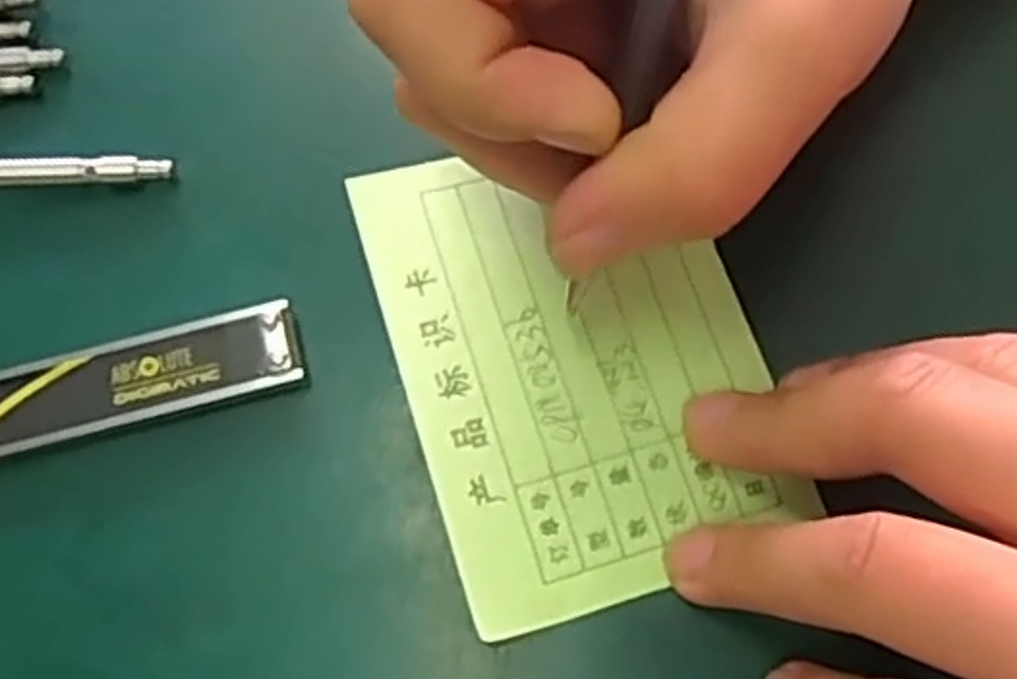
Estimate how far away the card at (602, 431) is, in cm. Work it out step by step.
Opposite edges: (453, 159), (590, 615)
Real span ≈ 9.1 cm
Span in the image = √((590 − 453)² + (615 − 159)²) = 476 px
Focal length ≈ 1080 px
Distance = focal length × real span ÷ span in the image = 1080 × 9.1 ÷ 476 = 20.6 cm
